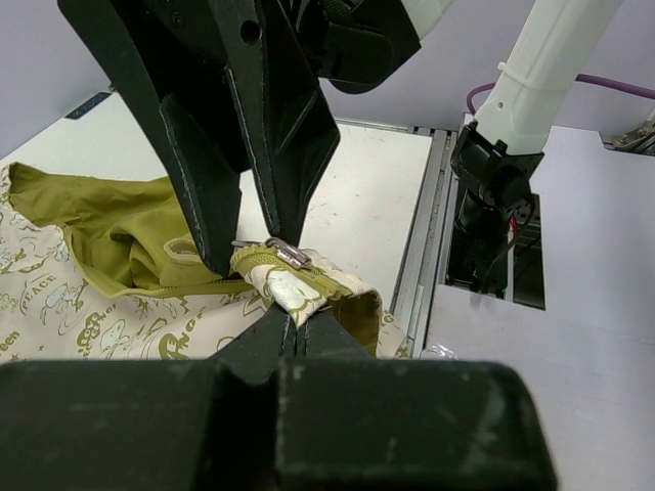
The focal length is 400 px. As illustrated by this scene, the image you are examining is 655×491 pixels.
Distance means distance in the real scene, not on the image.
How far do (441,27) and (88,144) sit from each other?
0.633m

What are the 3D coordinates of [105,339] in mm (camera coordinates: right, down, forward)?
(-207, 87, 386)

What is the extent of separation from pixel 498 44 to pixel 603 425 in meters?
0.552

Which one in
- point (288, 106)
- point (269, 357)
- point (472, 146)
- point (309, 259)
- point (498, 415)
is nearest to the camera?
point (498, 415)

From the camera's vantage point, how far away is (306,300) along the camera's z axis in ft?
0.380

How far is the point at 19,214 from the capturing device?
517 mm

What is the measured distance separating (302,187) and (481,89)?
63.0cm

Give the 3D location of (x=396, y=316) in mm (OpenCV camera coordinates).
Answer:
(87, 76, 457)

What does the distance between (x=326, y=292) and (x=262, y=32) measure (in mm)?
96

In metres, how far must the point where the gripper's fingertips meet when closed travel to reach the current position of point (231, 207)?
0.056

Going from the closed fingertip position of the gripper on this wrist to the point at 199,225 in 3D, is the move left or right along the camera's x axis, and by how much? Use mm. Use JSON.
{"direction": "left", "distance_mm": 40}

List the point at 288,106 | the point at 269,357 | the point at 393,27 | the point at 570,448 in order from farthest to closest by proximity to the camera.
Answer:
the point at 570,448, the point at 393,27, the point at 288,106, the point at 269,357

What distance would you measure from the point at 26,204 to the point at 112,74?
1.610ft

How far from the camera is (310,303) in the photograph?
0.115 metres

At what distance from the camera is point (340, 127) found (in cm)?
72.0

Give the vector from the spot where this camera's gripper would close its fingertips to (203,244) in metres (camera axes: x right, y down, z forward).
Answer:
(-0.038, -0.018, 0.001)

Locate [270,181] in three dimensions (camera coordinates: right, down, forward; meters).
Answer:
(-0.017, -0.024, 0.142)

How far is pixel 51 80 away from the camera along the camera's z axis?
2.448 feet

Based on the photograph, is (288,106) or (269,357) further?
(288,106)

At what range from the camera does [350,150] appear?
2.202ft

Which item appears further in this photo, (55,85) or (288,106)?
(55,85)

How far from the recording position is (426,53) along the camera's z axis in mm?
667

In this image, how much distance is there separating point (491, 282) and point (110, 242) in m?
0.455

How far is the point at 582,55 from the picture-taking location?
345 mm

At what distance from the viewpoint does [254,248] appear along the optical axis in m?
0.141

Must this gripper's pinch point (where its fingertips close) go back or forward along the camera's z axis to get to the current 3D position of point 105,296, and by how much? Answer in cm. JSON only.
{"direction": "forward", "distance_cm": 24.4}

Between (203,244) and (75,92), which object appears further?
(75,92)
